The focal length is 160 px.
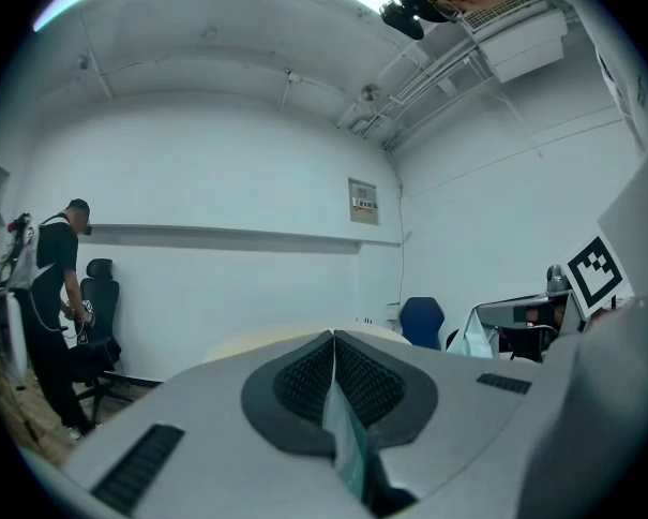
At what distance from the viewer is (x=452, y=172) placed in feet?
4.565

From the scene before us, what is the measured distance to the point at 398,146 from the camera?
1.958 metres

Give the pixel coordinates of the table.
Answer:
[265,342]

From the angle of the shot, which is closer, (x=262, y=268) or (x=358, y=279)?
(x=262, y=268)

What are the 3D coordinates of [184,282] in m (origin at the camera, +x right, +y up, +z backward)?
(-1.131, -0.194, -1.082)

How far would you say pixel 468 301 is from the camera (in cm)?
130.1

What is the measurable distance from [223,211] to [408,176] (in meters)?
2.255

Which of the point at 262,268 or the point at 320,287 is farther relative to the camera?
the point at 320,287

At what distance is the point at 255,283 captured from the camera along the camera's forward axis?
1347 millimetres

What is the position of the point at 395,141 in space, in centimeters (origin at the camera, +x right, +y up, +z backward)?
(102.4, 170.3, -187.5)

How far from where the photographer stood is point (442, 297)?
155.4 cm

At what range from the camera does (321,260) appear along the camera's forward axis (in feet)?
5.419

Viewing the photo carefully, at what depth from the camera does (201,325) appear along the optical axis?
111.0cm

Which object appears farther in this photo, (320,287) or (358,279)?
(358,279)

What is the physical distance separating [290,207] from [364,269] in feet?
3.424

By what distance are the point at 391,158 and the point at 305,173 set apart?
155.4 centimetres

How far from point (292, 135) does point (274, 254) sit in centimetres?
125.8

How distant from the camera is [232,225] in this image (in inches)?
45.41
